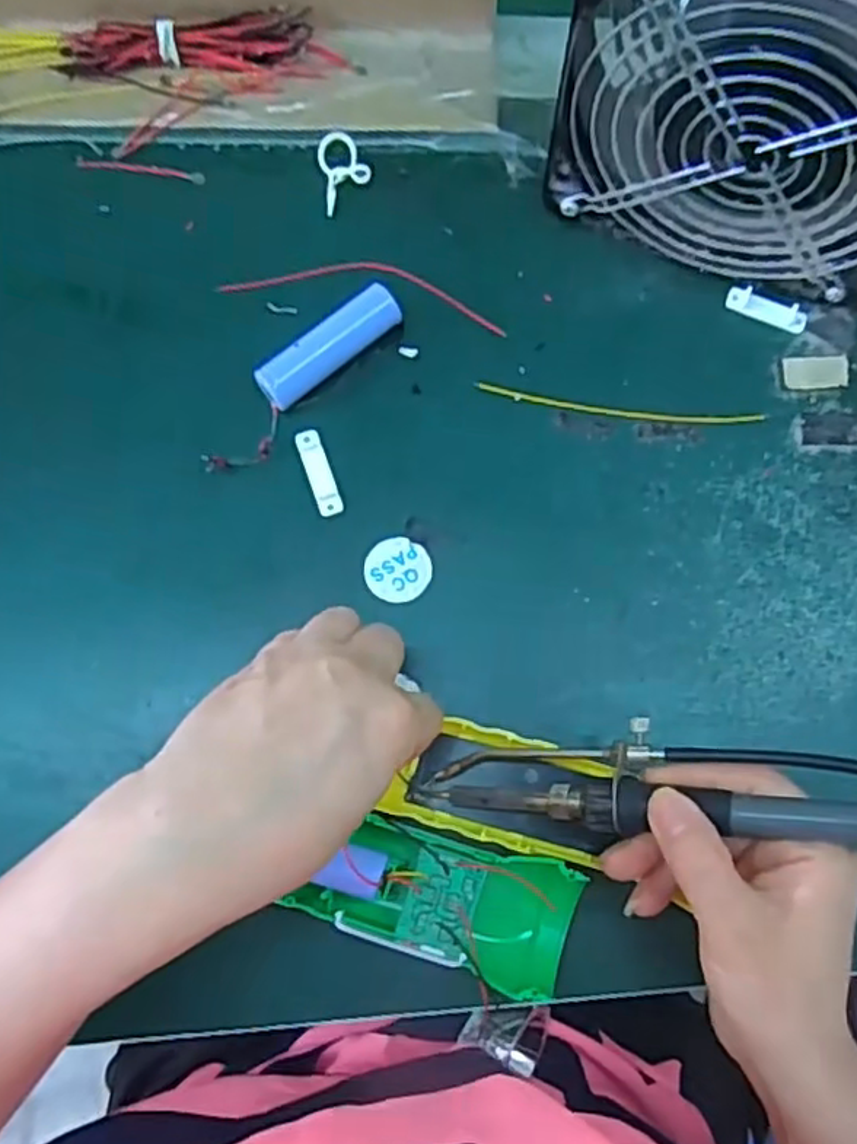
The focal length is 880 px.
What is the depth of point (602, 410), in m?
0.383
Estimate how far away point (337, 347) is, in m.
0.361
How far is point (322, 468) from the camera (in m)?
0.368
